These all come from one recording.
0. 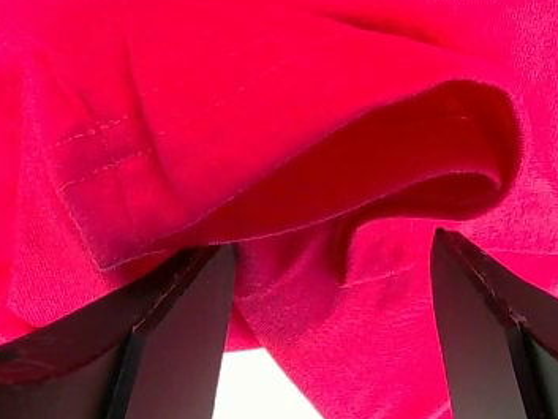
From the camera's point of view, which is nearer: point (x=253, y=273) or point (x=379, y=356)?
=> Point (x=253, y=273).
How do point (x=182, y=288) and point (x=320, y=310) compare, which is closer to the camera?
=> Point (x=182, y=288).
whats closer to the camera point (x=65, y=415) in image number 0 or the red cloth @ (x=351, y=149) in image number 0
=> Point (x=65, y=415) in image number 0.
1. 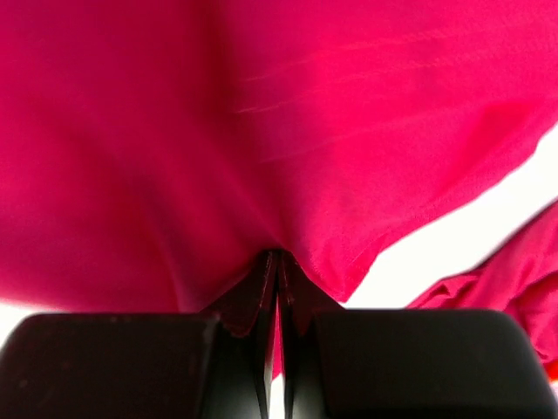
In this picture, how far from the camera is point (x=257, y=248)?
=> 0.161 metres.
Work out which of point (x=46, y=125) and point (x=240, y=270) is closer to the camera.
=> Point (x=46, y=125).
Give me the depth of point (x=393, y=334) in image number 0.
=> 0.195 metres.
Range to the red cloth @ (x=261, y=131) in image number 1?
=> 0.134 metres.
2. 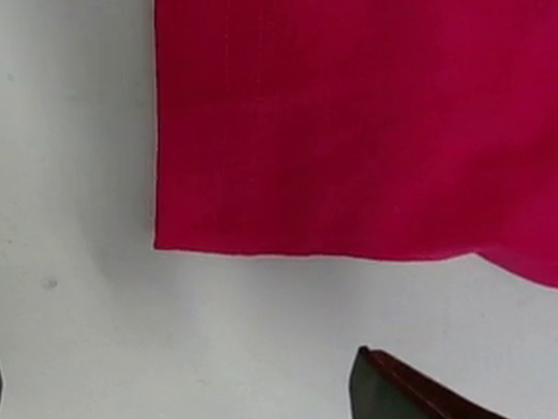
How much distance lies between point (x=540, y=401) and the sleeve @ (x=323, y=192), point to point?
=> 0.128 metres.
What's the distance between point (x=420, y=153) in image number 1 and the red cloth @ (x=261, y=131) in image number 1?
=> 0.076 metres.
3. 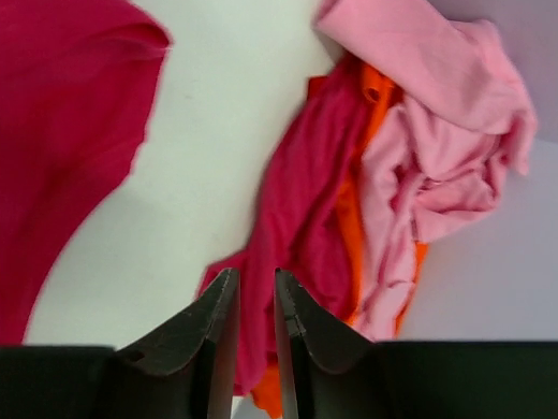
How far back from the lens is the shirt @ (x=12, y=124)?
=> 0.195 metres.
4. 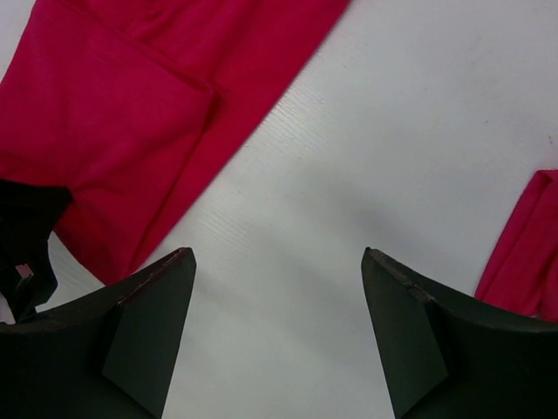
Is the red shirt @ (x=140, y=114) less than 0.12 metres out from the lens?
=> Nope.
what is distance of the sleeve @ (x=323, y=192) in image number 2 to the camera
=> 0.185 metres.
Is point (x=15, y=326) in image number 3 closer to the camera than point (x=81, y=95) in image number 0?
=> Nope.
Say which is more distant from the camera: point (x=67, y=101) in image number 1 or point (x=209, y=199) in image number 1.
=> Point (x=209, y=199) in image number 1.
